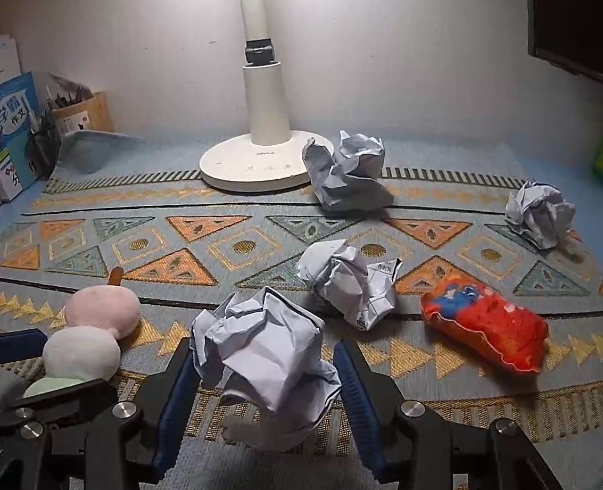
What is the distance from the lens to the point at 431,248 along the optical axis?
0.241m

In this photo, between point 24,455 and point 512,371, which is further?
point 512,371

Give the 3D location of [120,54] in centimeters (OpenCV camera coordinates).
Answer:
(-26.8, -30.0, 38.7)

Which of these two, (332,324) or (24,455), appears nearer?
(24,455)

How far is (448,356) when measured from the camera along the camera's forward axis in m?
0.165

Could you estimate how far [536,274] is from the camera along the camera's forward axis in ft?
0.693

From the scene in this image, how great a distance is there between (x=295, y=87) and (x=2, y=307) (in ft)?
1.401

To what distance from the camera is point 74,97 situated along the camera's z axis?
38.9 cm

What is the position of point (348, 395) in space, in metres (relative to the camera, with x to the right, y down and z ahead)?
(0.016, 0.047, 0.095)

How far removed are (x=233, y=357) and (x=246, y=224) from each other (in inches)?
7.58

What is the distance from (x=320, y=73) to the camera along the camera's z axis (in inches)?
15.41

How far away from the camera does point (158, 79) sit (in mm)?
411

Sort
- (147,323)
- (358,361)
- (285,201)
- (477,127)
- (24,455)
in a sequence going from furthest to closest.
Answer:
1. (477,127)
2. (285,201)
3. (147,323)
4. (358,361)
5. (24,455)

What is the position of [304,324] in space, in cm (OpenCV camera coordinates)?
(0.1, 2.5, 10.1)

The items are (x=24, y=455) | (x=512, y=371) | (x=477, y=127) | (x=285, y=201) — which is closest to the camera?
(x=24, y=455)

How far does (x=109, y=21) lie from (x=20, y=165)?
0.983 feet

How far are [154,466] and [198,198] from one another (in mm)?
294

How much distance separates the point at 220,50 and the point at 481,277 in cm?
41.1

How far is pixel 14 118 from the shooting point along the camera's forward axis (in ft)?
1.242

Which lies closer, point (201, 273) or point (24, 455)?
point (24, 455)

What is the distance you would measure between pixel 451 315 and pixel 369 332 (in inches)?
1.92

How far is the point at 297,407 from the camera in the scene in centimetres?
9.5

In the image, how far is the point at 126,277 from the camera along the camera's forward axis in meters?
0.230
